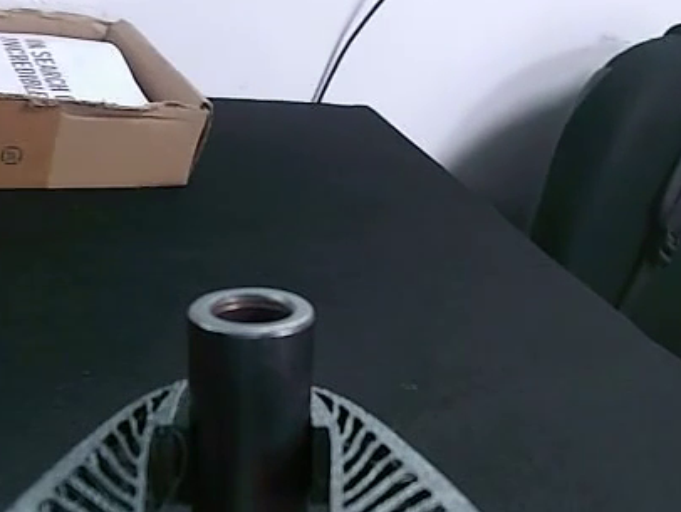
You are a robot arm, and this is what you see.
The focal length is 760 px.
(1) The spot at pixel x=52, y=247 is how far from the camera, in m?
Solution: Estimated at 0.351 metres.
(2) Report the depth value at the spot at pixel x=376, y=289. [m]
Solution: Around 0.424 metres.
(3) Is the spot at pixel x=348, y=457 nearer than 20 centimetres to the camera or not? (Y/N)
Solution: Y
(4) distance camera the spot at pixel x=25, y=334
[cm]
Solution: The camera is 29.8 centimetres from the spot at pixel x=25, y=334.
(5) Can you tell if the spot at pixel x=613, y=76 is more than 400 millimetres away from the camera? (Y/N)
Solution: Y
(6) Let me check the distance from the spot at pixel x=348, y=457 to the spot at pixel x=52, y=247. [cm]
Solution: About 27.8 centimetres apart.
